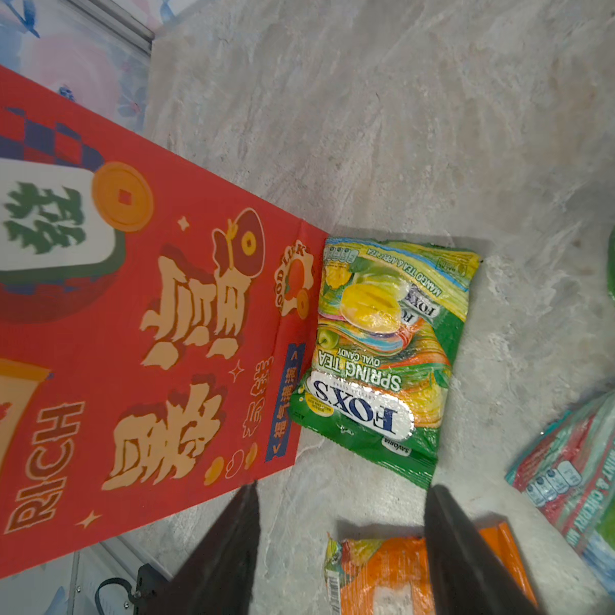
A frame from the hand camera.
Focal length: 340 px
grip width for the bag @ (370, 398) (cm) = 10.6
the bag @ (370, 398) longest dimension (cm) = 16.0
the orange packet @ (376, 573) / the bag @ (370, 398) distance (cm) = 11.6
